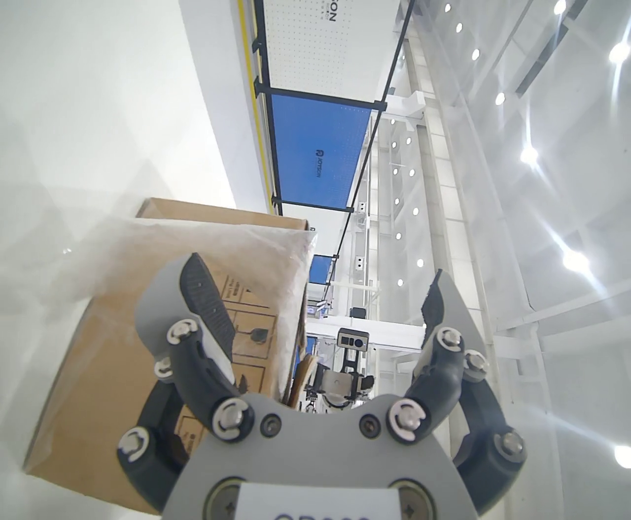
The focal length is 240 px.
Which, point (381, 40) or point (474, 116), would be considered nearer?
point (381, 40)

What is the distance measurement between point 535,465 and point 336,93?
663.6 cm

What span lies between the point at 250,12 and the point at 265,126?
0.941 metres

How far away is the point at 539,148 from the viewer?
4059 millimetres

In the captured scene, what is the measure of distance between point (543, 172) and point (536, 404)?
14.125 ft

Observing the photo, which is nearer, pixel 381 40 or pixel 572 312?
pixel 381 40

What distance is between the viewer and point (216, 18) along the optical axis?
1227 mm

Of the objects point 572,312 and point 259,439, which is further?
point 572,312

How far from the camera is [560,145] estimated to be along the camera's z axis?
366.4 centimetres

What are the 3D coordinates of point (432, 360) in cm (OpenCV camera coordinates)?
(3.7, 3.4, 7.7)

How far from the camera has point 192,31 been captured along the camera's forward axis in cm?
105.7

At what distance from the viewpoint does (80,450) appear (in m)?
0.137

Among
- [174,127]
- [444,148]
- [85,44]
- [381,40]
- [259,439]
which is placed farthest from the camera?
[444,148]

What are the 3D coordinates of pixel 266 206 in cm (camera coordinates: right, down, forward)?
(-72.8, -71.8, 311.2)

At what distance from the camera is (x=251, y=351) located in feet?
0.569

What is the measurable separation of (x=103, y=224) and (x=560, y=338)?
577.0 cm

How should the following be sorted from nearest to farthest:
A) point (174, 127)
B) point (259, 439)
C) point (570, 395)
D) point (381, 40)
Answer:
point (259, 439) < point (174, 127) < point (381, 40) < point (570, 395)

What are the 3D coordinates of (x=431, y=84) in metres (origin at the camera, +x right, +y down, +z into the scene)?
(3.101, -4.998, 6.450)

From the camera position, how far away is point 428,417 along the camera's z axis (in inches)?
2.38

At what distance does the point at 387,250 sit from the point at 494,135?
152.19 inches

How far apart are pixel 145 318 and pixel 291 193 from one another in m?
3.240

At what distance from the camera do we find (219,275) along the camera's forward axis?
7.79 inches

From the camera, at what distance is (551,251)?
13.118ft
